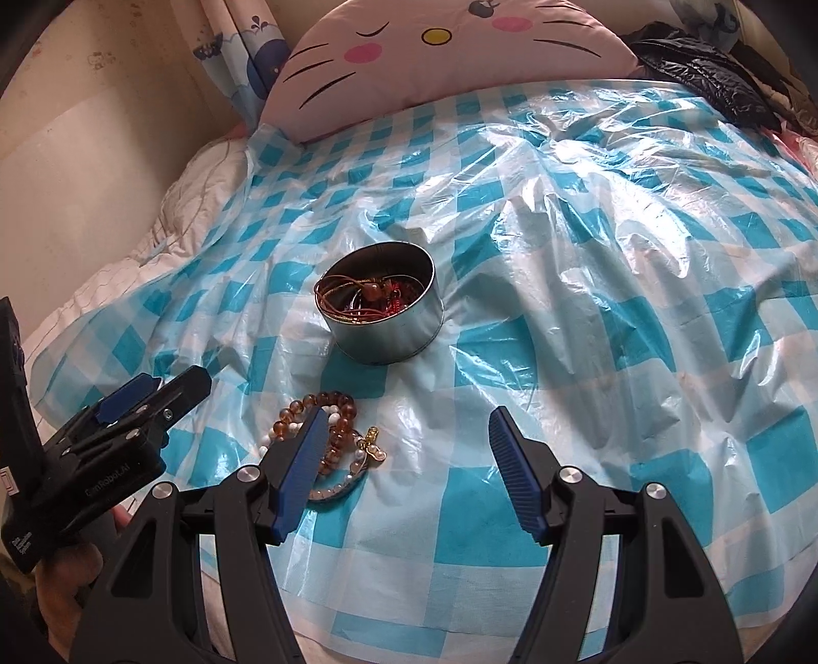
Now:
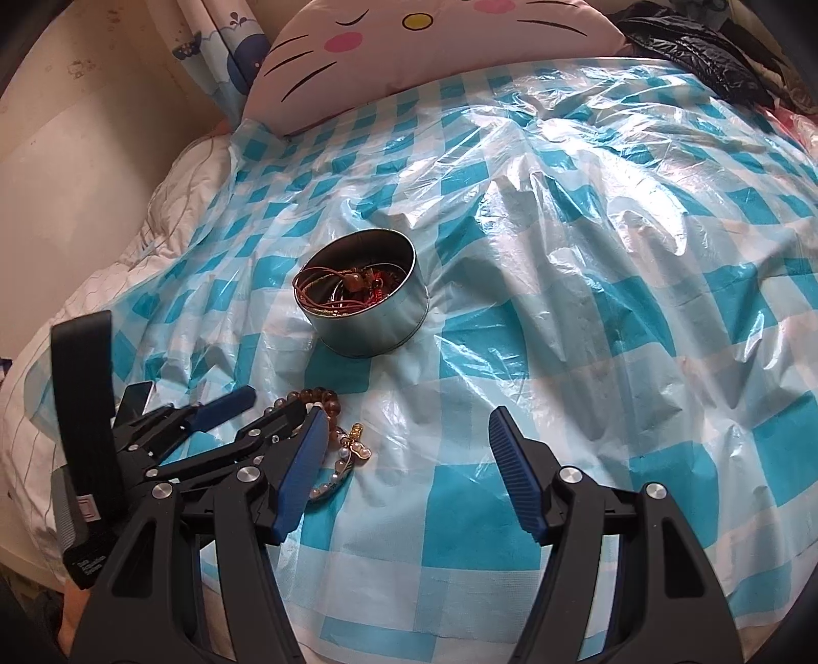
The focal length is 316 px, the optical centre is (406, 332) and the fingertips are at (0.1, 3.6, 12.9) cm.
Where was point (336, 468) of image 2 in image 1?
[351, 469]
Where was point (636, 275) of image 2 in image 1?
[640, 295]
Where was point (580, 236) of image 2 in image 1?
[590, 257]
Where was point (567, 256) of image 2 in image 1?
[577, 275]
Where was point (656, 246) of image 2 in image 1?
[660, 268]
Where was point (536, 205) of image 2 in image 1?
[549, 226]
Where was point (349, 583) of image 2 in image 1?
[362, 579]
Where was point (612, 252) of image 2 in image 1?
[619, 273]
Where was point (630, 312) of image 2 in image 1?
[634, 330]
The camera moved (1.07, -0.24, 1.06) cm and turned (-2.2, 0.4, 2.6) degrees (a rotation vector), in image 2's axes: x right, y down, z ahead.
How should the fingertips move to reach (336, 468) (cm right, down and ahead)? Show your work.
Same point in image 1: (351, 469)
Lens distortion: too large to triangulate
Estimated depth ~ 17.9 cm
Right of the camera ~ -4.3 cm
Down from the camera ~ 8.4 cm
Offset = (right, down, depth) - fingertips = (-4.3, 8.4, 17.9) - (0.1, 3.6, 12.9) = (-4.4, 4.8, 5.0) cm
Between the fingers? no
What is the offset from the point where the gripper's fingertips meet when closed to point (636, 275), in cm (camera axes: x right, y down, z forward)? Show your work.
Same point in image 1: (640, 295)
Lens distortion: too large to triangulate
Estimated depth ~ 16.0 cm
Right of the camera ~ 14.7 cm
Down from the camera ~ -3.6 cm
Offset = (right, down, depth) - fingertips = (14.7, -3.6, 16.0) - (0.1, 3.6, 12.9) = (14.6, -7.2, 3.1) cm
Between the fingers? no
